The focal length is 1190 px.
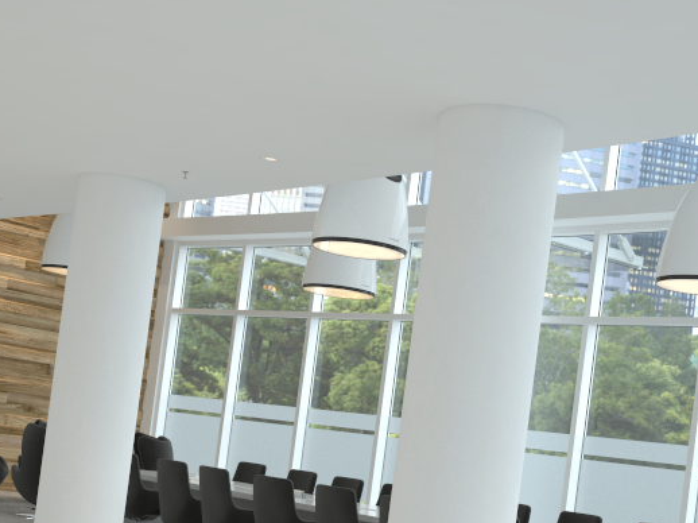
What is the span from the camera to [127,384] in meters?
8.89

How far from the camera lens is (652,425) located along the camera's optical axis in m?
13.4

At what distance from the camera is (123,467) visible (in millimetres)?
8865

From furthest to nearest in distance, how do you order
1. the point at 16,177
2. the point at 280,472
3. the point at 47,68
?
the point at 280,472 → the point at 16,177 → the point at 47,68

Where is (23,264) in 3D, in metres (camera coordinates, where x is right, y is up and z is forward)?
(-4.89, -0.06, 18.13)

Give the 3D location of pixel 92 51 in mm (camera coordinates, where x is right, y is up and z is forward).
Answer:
(-1272, 1025, 6122)

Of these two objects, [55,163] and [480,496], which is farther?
[55,163]

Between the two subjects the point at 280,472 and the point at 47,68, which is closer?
the point at 47,68

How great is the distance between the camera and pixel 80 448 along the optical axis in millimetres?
8690

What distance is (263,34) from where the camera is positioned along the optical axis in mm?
5534

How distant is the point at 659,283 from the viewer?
10596 millimetres

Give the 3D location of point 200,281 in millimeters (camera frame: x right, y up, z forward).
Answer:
(-2409, -326, 19474)

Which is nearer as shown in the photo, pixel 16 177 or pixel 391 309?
pixel 16 177

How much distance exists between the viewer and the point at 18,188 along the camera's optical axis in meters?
10.1

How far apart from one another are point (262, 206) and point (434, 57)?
13.4 meters

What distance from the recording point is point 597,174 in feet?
48.2

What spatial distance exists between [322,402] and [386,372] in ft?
4.56

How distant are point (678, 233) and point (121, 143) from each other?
495 cm

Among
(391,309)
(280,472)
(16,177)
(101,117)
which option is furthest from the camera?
(280,472)

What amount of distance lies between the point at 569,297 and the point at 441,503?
9098 mm

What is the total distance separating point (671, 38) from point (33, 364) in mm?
14788

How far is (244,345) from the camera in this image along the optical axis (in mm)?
18525

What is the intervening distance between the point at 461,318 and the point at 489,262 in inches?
12.3
